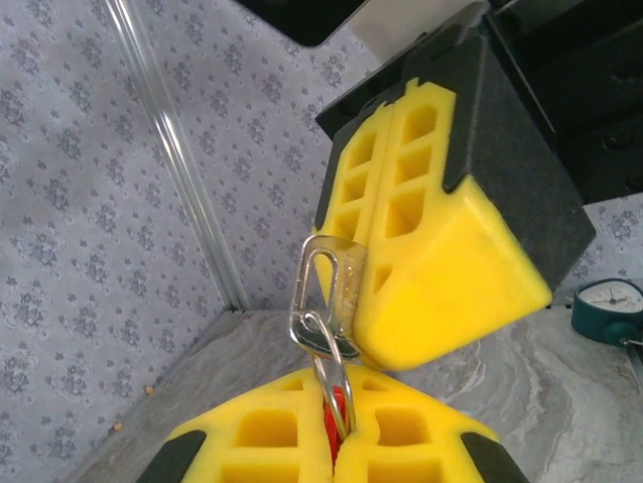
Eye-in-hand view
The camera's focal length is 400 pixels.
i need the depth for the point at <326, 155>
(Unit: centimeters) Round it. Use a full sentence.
The distance from the camera to the point at <326, 155> is 72 cm.
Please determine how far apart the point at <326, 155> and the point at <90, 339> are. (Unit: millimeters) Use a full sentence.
A string stretched from the point at <326, 155> to the point at <90, 339> would measure 499 mm.
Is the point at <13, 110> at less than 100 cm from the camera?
yes
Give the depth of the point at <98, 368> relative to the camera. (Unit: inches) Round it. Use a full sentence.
Looking through the camera, the point at <98, 368> is about 25 in away.
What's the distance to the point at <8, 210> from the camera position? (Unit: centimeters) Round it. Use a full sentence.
The distance from the camera to the point at <8, 210> is 54 cm.
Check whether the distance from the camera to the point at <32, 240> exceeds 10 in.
yes
